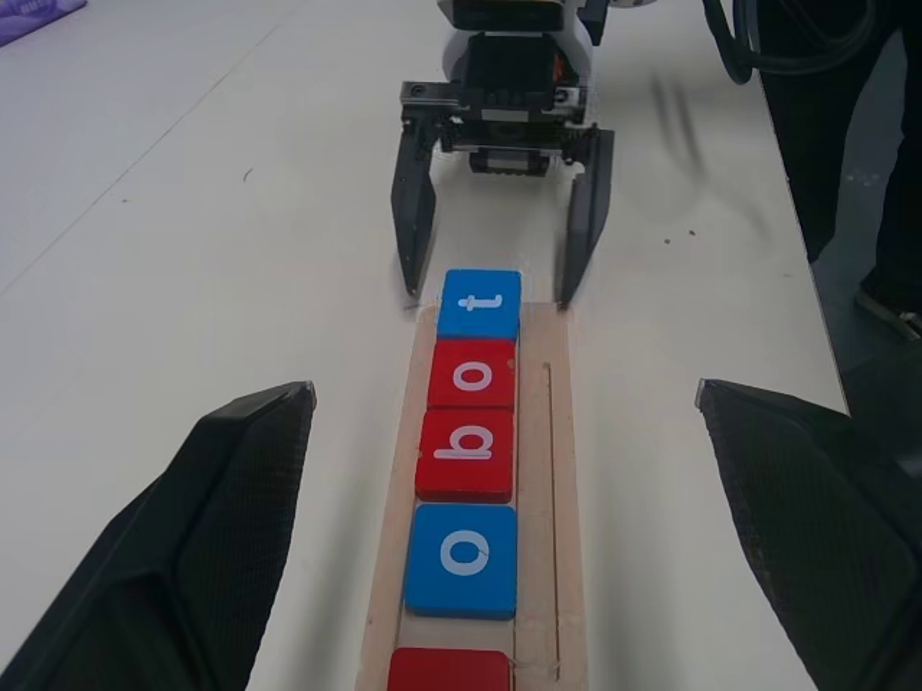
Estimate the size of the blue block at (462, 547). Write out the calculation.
Physical size ≈ 2.8 cm
Edge pixels: (459, 616), (464, 504)
Apparent size = √((464 − 459)² + (616 − 504)²) = 112 px
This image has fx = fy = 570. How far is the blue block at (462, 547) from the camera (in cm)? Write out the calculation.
Depth = focal length × physical size ÷ apparent size = 570 × 2.8 ÷ 112 = 14.2 cm
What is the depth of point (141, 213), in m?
0.322
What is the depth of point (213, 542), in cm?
6.5
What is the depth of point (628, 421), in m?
0.194
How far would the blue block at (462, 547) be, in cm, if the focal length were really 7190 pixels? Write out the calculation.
Depth = focal length × physical size ÷ apparent size = 7190 × 2.8 ÷ 112 = 179.8 cm
